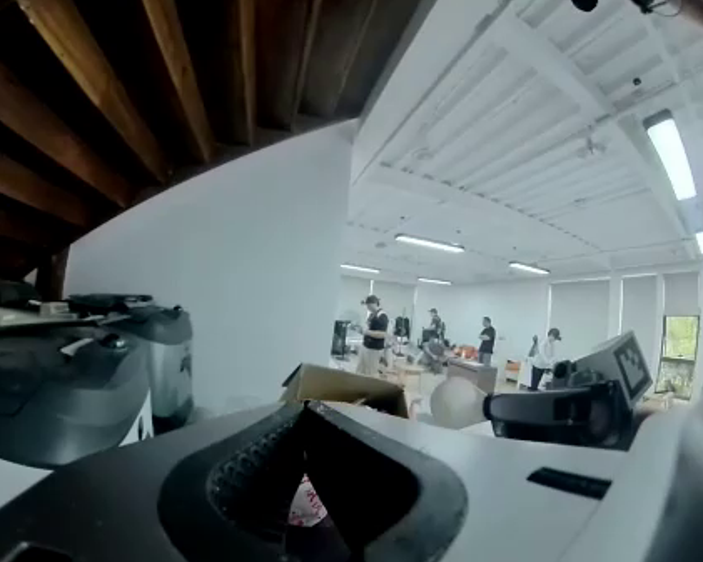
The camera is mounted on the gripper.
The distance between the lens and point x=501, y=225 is 3.33 m.
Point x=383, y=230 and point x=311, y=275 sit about 2.86 m from each other.
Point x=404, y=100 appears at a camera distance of 1.27 m.
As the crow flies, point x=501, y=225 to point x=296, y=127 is 3.10 m.
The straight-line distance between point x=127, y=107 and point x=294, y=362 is 1.53 m.
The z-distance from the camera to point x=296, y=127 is 1.40 m.
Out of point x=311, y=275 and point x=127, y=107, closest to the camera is point x=127, y=107.
